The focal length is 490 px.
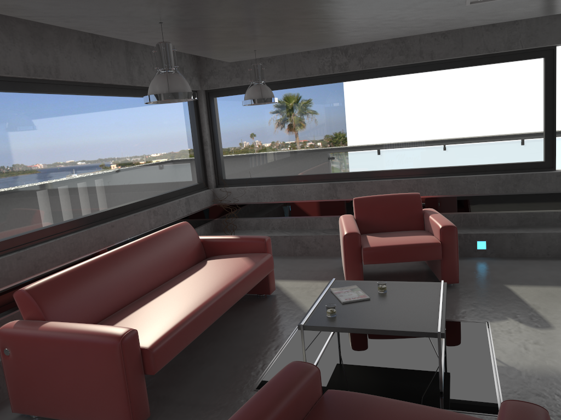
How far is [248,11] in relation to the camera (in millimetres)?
3420

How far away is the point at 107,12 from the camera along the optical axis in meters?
3.11

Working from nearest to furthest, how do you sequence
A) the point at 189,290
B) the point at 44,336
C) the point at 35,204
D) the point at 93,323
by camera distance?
the point at 44,336 < the point at 93,323 < the point at 189,290 < the point at 35,204

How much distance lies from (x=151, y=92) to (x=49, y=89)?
1.75 metres

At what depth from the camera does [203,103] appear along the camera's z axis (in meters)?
7.31

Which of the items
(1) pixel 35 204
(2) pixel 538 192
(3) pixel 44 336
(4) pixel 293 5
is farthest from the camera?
(2) pixel 538 192

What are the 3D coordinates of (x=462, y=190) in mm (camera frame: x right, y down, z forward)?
(2359, -253, 6311)

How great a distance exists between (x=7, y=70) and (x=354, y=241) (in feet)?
11.7

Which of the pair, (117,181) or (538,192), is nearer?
(117,181)

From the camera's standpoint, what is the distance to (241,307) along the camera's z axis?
5086mm

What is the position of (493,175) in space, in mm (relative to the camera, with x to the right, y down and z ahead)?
(2695, -434, 6152)

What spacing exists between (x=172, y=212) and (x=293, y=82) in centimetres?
249

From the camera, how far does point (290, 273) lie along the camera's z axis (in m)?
6.09

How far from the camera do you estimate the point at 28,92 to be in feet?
14.6

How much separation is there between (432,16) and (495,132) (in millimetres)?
2559

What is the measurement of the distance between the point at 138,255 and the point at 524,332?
11.0 feet

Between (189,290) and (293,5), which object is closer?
(293,5)

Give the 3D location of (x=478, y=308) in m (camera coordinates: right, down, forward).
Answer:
(1.83, 0.91, 4.49)

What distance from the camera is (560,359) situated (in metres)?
3.47

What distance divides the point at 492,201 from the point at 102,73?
4.92 meters

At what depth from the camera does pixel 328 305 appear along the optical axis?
359 cm

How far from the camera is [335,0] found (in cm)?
334

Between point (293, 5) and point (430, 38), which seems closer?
point (293, 5)
